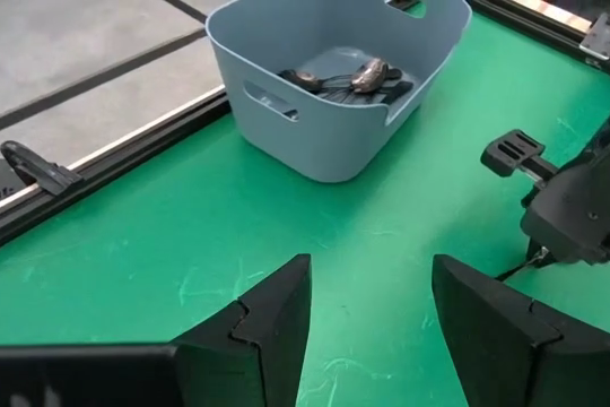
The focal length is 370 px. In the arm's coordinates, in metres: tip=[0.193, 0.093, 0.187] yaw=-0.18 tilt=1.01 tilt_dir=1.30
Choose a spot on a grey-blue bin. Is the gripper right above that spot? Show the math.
Grey-blue bin: at (316, 37)
Going straight down, the gripper lands at: (314, 393)
Offset right in the image ~ -0.019 m
Offset up in the image ~ 0.408 m
Image right, in the arm's axes = (cos(yaw), sin(yaw)) = (cos(-0.18), sin(-0.18)) = (0.984, -0.179)
Image up, in the arm's axes = (-sin(yaw), cos(yaw)) = (0.179, 0.984)
Move = offset right * image right + offset up * image up = -0.019 * (0.984, -0.179) + 0.408 * (0.179, 0.984) = (0.054, 0.405) m
Target = tip + move = (0.193, 0.093) + (0.054, 0.405) = (0.247, 0.498) m
Length of the move = sqrt(0.054**2 + 0.405**2) = 0.409 m
Lined up (within 0.02 m)? 0.409 >= 0.02, so no
